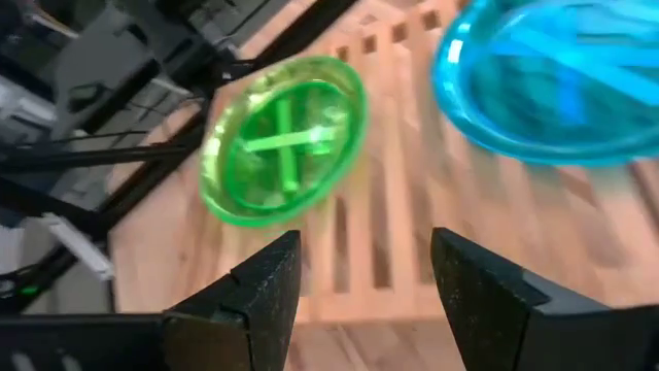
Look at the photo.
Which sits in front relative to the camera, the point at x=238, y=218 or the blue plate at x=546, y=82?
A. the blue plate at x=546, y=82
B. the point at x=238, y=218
A
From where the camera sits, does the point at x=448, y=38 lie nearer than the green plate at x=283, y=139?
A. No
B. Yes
B
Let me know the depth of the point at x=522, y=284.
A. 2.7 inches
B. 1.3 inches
A
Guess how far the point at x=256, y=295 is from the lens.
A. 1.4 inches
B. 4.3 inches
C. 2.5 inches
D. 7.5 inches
C
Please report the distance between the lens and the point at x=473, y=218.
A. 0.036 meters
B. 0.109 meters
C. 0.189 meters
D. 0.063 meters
C
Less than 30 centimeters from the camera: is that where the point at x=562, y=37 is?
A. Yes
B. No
A
